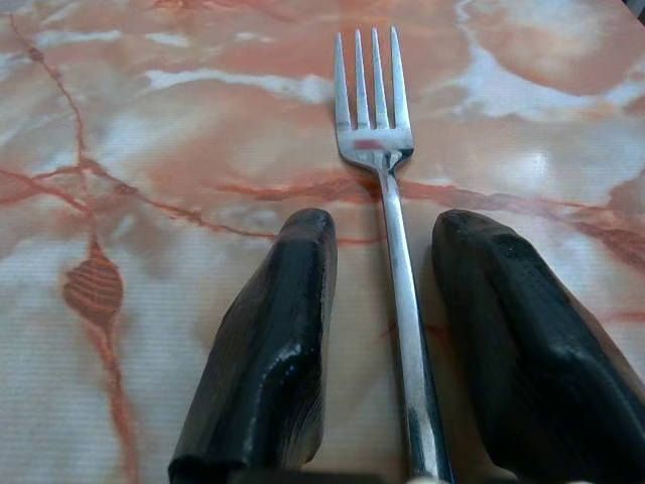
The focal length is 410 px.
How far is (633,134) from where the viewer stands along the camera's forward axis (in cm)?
12.9

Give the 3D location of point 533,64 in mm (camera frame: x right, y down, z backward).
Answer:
(80, -66, -152)

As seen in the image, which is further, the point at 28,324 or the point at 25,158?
the point at 25,158

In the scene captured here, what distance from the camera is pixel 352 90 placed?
0.470ft

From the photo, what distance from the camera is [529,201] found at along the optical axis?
0.117m

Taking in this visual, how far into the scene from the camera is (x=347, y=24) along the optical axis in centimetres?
17.3

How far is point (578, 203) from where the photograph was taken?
0.376ft

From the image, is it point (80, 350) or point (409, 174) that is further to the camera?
point (409, 174)

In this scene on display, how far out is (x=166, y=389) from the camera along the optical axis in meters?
0.092

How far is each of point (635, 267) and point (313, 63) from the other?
0.413 ft

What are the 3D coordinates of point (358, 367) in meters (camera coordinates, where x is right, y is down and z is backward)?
(0.008, 0.029, -0.092)

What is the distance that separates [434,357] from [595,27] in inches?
6.33

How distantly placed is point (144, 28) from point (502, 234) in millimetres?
184

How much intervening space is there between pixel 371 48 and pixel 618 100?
0.292 ft

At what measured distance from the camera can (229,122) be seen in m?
0.144

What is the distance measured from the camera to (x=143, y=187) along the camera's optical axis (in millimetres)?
128
